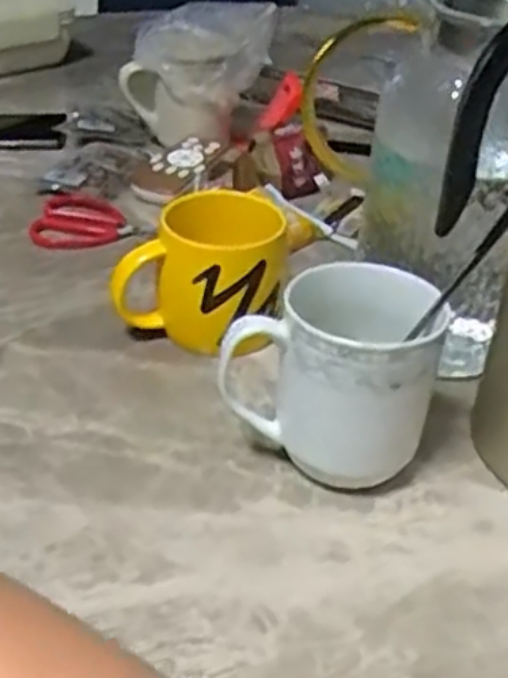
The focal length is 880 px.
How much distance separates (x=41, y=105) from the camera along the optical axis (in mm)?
873

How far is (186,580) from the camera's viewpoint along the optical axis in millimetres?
426

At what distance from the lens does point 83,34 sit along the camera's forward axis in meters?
1.000

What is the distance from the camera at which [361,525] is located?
1.521 feet

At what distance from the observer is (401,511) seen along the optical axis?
0.471 m

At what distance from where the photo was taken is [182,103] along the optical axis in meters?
0.810

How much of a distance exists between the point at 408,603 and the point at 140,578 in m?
0.126

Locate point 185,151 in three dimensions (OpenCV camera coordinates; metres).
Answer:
(-0.062, -0.170, 0.784)

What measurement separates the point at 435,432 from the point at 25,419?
9.37 inches

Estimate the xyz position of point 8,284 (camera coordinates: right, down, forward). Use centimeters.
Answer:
(-17.2, -3.8, 60.8)

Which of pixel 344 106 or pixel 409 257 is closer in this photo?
pixel 409 257

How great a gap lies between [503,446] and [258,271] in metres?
0.174

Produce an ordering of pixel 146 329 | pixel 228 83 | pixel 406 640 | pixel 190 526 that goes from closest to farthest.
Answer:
1. pixel 406 640
2. pixel 190 526
3. pixel 146 329
4. pixel 228 83

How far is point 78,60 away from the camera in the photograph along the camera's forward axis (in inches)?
39.26

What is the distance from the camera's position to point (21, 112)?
859 millimetres

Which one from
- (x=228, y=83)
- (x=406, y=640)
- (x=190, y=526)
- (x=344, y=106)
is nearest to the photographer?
(x=406, y=640)

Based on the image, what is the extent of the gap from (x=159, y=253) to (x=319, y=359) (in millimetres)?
161

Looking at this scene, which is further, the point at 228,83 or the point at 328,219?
the point at 228,83

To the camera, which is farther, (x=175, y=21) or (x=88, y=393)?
(x=175, y=21)

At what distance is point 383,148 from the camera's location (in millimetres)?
517

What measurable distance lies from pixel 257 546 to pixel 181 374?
0.139 metres

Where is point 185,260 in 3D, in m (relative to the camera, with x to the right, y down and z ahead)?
(-0.043, -0.049, 0.544)

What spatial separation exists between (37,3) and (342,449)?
713mm
